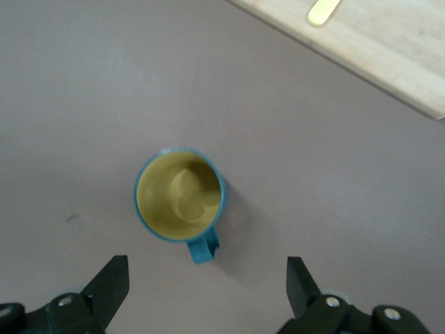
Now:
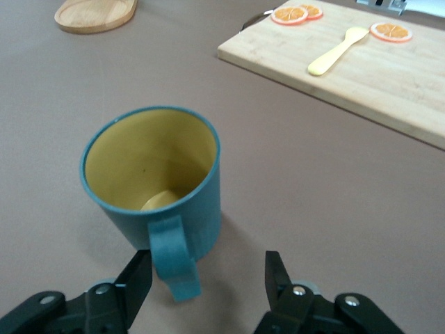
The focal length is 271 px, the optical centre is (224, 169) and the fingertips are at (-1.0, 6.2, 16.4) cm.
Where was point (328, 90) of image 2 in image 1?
[326, 46]
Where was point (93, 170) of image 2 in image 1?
[141, 202]
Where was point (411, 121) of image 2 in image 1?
[397, 86]
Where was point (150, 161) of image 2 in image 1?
[173, 165]
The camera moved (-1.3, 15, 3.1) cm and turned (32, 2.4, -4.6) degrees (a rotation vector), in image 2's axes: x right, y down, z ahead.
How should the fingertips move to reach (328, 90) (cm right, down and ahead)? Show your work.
Match in image 1: (326, 46)
Lens distortion: small
Corrected for the turn = (326, 46) rotated by (-32, -2.4, 4.6) degrees = (309, 213)
Shift in y = 213 - 90 = 123 px
Pixels from centre = 213 - 169 = 44 px
Depth = (focal length · move down - pixels from centre · move ahead) / shift = (271 · 15 - 44 · 3.1) / 123 = (4065 - 136.4) / 123 = 3928.6 / 123 = 31.9 cm
Right of the camera = (x - centre x) · depth / focal length = (328 - 224) · 31.9 / 271 = 12.2 cm
Down from the camera = (y - centre y) · depth / focal length = (90 - 169) · 31.9 / 271 = -9.3 cm
Offset = (right, down, depth) - fingertips = (12.2, -9.3, 31.9) - (-1.0, 6.2, 16.4) = (13.2, -15.5, 15.5) cm
Would closing now pinch that exact spot? no
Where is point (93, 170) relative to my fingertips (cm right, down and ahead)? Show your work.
Match in image 1: (141, 202)
Lens distortion: small
Corrected for the turn = (141, 202) rotated by (-32, -2.4, 4.6) degrees = (93, 379)
Shift in y = 379 - 170 = 209 px
Pixels from centre = 379 - 169 = 210 px
Depth = (focal length · move down - pixels from centre · move ahead) / shift = (271 · 15 - 210 · 3.1) / 209 = (4065 - 651) / 209 = 3414 / 209 = 16.3 cm
Right of the camera = (x - centre x) · depth / focal length = (93 - 224) · 16.3 / 271 = -7.9 cm
Down from the camera = (y - centre y) · depth / focal length = (170 - 169) · 16.3 / 271 = 0.1 cm
Offset = (right, down, depth) - fingertips = (-7.9, 0.1, 16.3) - (-1.0, 6.2, 16.4) = (-6.9, -6.1, -0.1) cm
Would closing now pinch that exact spot? no
